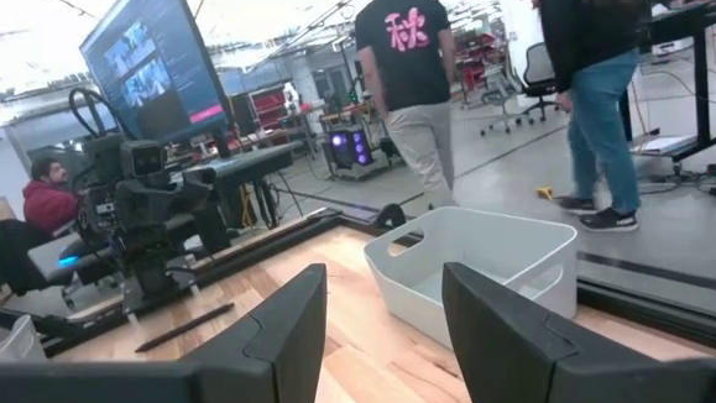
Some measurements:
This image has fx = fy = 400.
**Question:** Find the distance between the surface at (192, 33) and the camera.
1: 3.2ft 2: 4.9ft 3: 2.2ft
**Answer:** 1

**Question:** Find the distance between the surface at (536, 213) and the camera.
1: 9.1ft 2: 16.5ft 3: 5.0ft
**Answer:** 1

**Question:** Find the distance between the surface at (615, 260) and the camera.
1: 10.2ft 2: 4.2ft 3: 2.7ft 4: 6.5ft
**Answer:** 4

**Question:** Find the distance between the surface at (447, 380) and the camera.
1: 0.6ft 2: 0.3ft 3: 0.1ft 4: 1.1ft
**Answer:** 4

